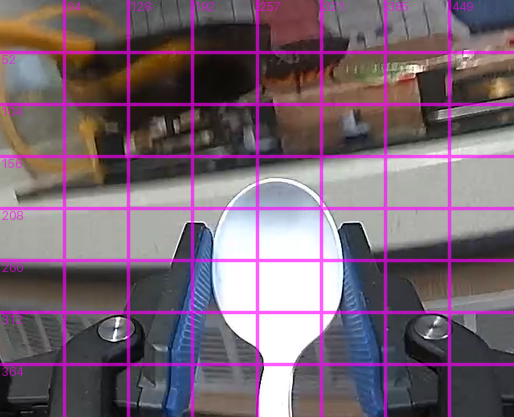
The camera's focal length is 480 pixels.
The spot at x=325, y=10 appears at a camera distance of 82.3 cm.
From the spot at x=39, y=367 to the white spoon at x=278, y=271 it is 6.4 cm.
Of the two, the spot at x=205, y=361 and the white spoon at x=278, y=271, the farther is the spot at x=205, y=361.
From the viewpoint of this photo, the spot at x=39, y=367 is 7.9 cm away.
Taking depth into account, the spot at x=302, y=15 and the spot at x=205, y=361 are 67.3 cm apart.
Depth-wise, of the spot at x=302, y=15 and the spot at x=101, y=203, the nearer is the spot at x=101, y=203.
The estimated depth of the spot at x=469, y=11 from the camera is 73.4 cm.
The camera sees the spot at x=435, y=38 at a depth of 76.9 cm.
